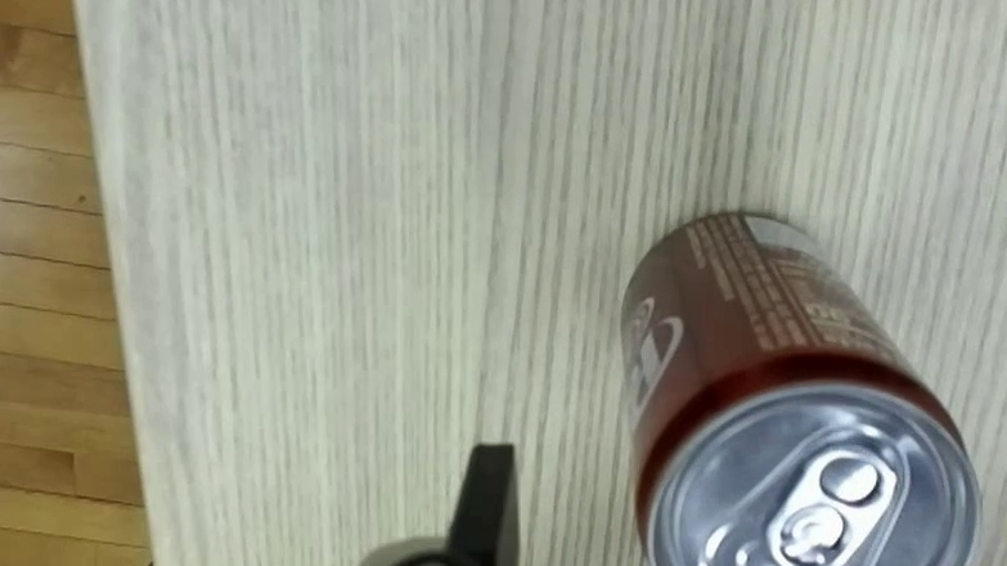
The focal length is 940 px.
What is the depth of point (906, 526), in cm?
15.3
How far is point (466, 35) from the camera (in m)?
0.22
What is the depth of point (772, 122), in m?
0.23
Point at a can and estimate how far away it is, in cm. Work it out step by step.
Pixel: (805, 474)
Opposite edges: (636, 487), (927, 389)
Size in the image = sqrt((927 - 636)^2 + (487 - 389)^2) = 307 px
Actual size: about 4.9 cm
Distance = focal length * actual size / size in the image = 940 * 4.9 / 307 = 15.0 cm
